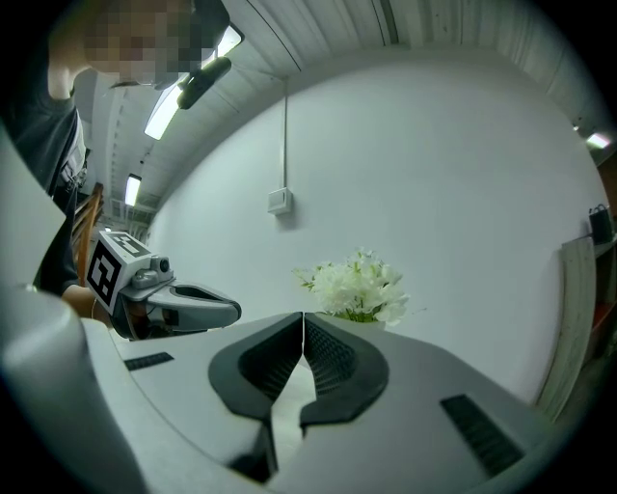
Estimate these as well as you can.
the spot at [256, 174] range from camera - 704 millimetres
depth at the spot at [400, 243] - 365 millimetres
the spot at [235, 311] observed depth - 154 millimetres
dist the spot at [256, 174] to the spot at [235, 311] - 733 millimetres
depth at the spot at [428, 271] - 319 millimetres
the spot at [322, 342] depth (from camera) - 82 millimetres
the spot at [430, 213] or the spot at [255, 227] in front - The spot at [430, 213]
spatial distance the spot at [430, 213] to the spot at [428, 271] - 161 millimetres
